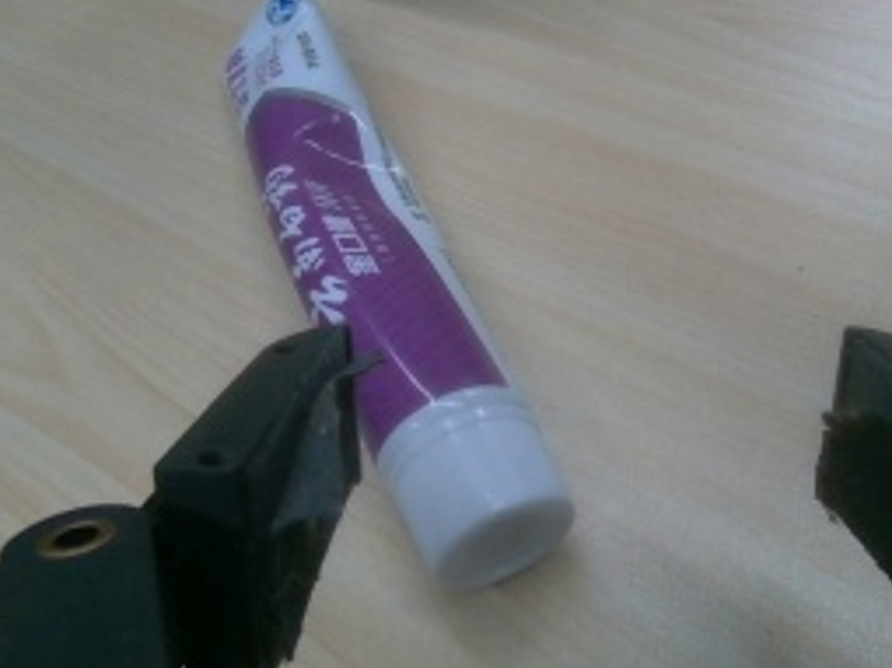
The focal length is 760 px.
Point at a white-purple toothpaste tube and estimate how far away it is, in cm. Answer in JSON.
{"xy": [449, 431], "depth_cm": 12.6}
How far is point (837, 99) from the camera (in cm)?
20.3
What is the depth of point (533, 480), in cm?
12.3
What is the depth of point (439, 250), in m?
0.17
